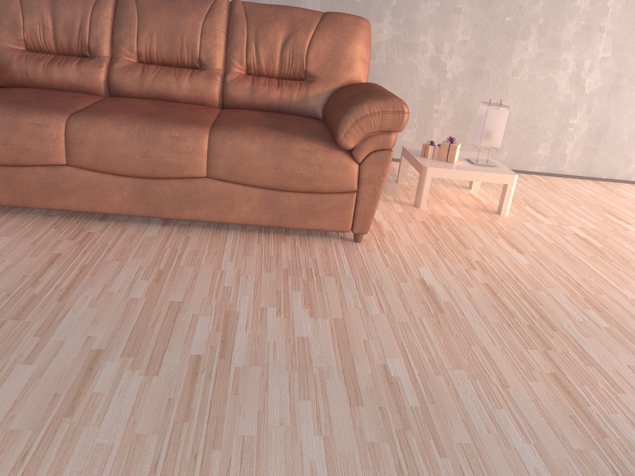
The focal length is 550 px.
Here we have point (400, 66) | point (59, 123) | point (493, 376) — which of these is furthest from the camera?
point (400, 66)

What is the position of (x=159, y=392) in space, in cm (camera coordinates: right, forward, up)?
(-39, 137, -39)

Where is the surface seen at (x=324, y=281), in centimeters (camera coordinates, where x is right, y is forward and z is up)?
(2, 207, -16)

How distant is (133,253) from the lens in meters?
2.11

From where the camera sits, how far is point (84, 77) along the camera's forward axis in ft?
8.72

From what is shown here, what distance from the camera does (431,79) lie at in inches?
154

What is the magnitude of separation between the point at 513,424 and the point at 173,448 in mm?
843

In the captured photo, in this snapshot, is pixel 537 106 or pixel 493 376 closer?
pixel 493 376

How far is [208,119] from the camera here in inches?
95.0

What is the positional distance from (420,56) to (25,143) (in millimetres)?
2677

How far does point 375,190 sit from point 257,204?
20.0 inches

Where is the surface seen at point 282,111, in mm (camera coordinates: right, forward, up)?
(-178, 2795, 641)

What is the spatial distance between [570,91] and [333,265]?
2.81 m

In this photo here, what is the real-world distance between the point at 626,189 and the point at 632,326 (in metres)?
2.51

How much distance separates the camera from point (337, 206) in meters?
2.38

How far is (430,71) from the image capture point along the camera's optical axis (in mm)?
3903

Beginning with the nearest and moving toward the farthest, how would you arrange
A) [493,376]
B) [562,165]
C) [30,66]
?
[493,376]
[30,66]
[562,165]

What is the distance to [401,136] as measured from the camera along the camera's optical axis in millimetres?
4060

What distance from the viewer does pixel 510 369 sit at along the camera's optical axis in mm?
1649

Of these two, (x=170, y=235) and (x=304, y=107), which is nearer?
(x=170, y=235)

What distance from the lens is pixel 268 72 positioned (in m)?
2.84

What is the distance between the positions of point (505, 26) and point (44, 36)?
9.57ft
